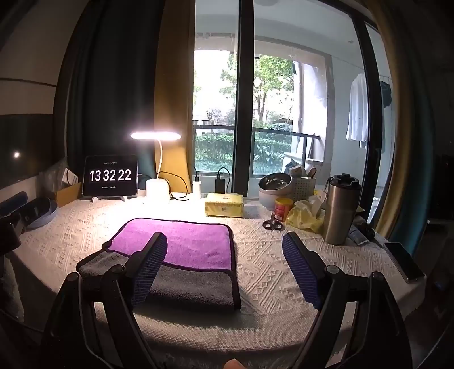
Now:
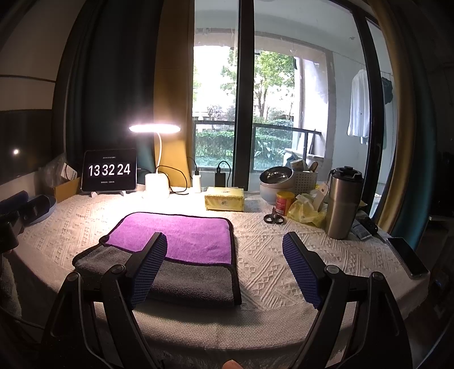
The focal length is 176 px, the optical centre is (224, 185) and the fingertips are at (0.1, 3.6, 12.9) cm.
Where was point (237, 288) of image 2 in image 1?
[237, 293]
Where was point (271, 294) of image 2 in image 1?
[270, 299]
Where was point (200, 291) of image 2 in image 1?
[201, 295]
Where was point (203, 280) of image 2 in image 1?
[204, 285]
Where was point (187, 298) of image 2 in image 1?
[189, 303]
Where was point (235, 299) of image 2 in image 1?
[235, 303]
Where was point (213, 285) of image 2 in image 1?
[214, 290]
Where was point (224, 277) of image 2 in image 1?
[224, 282]
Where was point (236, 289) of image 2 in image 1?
[236, 294]
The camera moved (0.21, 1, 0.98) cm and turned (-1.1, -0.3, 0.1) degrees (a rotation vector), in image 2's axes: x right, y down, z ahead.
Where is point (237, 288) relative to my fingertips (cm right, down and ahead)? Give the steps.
Match in image 1: (237, 293)
Lens distortion: too large to triangulate
Depth ~ 21.4 cm
Right of the camera ~ 1.9 cm
Down from the camera ~ 14.4 cm
From the fingertips = (right, down, depth) - fingertips = (1.9, 14.4, 21.4) - (0.1, 3.6, 12.9) = (1.8, 10.8, 8.5) cm
Between the fingers? no
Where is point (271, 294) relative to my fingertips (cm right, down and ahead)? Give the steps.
Match in image 1: (270, 299)
Lens distortion: too large to triangulate
Depth ~ 22.6 cm
Right of the camera ~ 7.3 cm
Down from the camera ~ 16.8 cm
From the fingertips = (right, down, depth) - fingertips = (7.3, 16.8, 22.6) - (0.1, 3.6, 12.9) = (7.2, 13.2, 9.7) cm
Between the fingers? no
